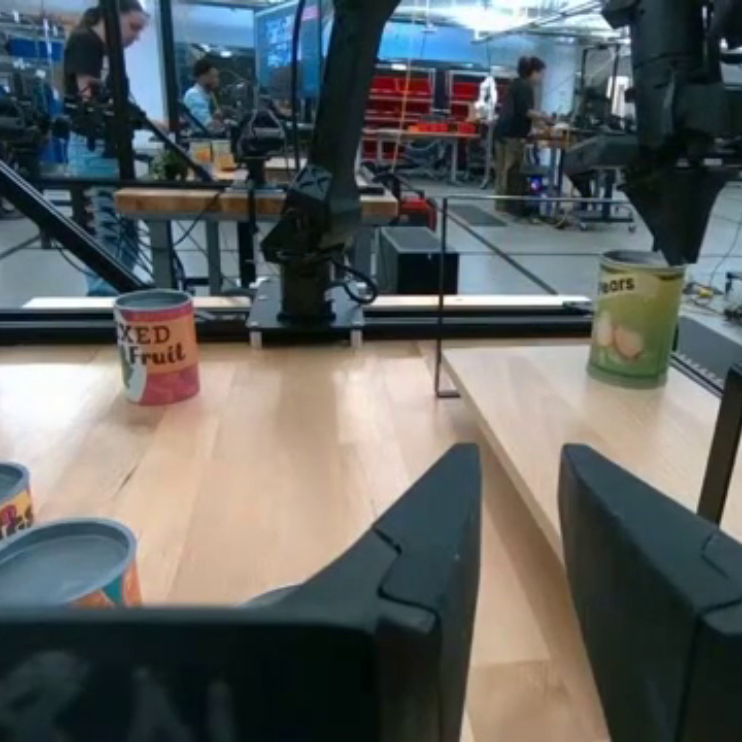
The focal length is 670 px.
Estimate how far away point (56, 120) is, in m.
2.040
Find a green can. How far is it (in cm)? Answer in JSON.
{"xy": [639, 285], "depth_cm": 52.0}
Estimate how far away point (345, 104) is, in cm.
65.5
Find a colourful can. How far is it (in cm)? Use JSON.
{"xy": [62, 565], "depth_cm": 28.7}
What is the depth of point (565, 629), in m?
0.339
